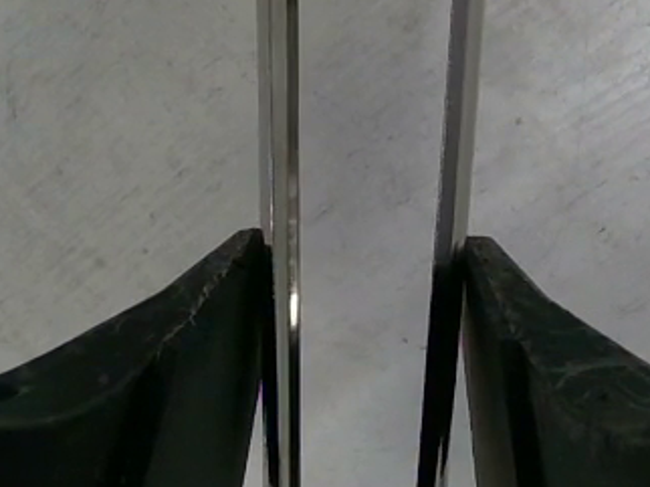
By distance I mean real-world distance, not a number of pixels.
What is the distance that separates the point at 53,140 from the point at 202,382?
15.1cm

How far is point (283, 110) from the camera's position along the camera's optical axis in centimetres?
22.0

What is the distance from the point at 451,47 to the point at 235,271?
10.6cm

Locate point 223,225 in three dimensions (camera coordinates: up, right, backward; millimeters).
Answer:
(6, -30, -239)

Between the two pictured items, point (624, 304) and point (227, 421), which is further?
point (624, 304)

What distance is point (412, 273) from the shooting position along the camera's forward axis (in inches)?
9.21

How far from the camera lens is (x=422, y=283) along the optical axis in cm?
23.5

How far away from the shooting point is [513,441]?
0.303 ft

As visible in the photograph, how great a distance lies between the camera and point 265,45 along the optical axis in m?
0.213

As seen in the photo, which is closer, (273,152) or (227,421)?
(227,421)

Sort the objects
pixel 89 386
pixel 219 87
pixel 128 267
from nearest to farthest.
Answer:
pixel 89 386, pixel 219 87, pixel 128 267

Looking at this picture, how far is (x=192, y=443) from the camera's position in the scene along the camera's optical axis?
0.105 metres

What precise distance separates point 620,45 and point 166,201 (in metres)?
0.136

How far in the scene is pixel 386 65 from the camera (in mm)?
209

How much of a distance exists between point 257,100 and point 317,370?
0.088 meters

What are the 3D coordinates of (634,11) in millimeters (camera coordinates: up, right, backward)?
(59, 79, -191)

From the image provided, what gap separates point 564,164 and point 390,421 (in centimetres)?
10.0

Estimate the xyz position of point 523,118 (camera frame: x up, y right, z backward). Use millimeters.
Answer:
(34, 54, -208)

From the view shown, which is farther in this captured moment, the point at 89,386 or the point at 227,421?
the point at 227,421

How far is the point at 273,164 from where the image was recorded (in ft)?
0.747

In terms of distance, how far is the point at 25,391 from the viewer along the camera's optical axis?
79 millimetres

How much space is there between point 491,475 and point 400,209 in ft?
0.390

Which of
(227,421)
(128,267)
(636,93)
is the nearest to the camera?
(227,421)
